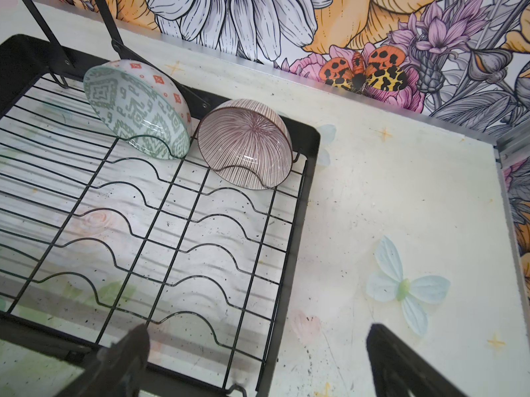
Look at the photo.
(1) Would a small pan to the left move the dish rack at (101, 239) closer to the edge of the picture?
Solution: no
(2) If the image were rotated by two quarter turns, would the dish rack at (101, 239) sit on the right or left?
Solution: right
